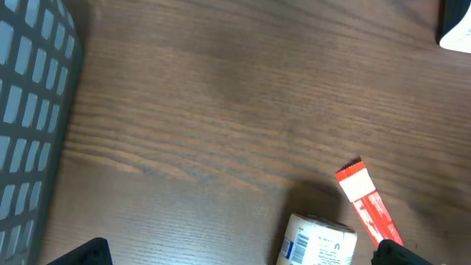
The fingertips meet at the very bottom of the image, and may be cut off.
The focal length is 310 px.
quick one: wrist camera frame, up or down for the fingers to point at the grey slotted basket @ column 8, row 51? up
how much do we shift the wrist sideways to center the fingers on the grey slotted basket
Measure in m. left 0.154 meters
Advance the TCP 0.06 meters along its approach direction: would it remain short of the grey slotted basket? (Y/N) Y
